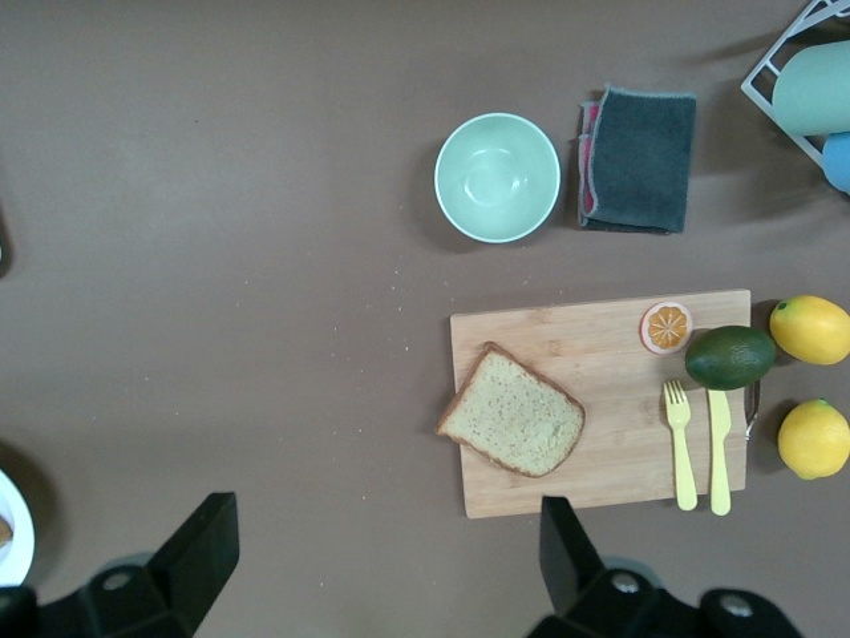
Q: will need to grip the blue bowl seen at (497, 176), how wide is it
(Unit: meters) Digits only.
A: 0.120
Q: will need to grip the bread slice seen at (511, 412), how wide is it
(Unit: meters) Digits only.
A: 0.140
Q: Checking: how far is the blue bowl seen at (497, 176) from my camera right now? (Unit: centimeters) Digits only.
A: 52.4
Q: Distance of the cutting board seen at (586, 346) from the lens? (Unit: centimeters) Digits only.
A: 56.1
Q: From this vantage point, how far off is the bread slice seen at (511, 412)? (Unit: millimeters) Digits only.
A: 552
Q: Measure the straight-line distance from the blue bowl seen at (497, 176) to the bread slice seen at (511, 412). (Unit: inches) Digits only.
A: 9.8
